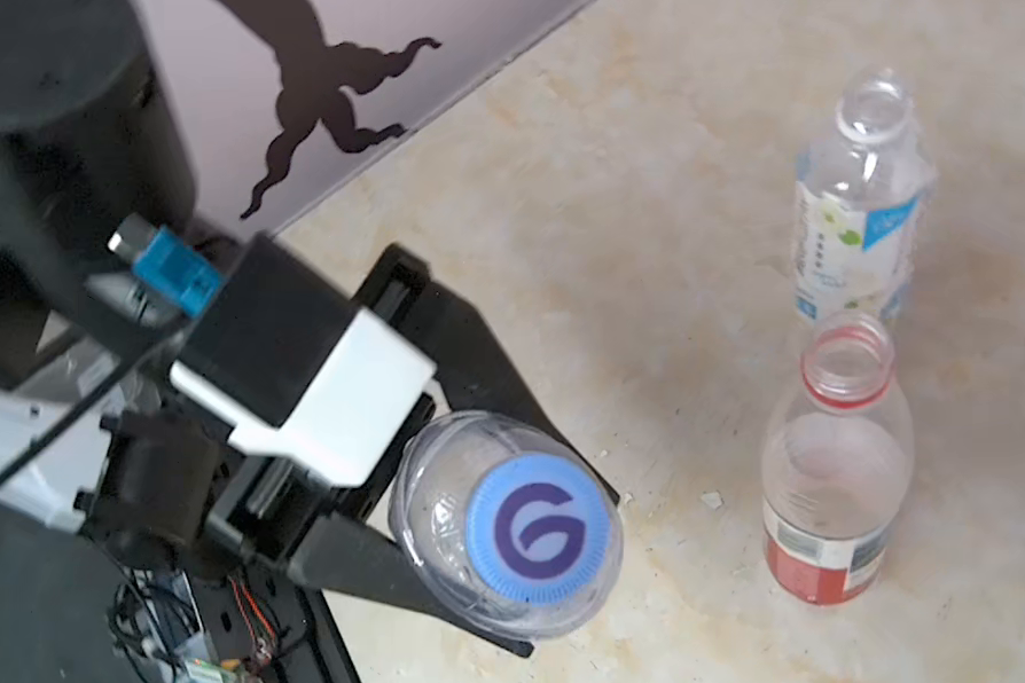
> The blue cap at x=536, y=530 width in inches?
1.2
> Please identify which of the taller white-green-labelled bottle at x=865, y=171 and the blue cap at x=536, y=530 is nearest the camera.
blue cap
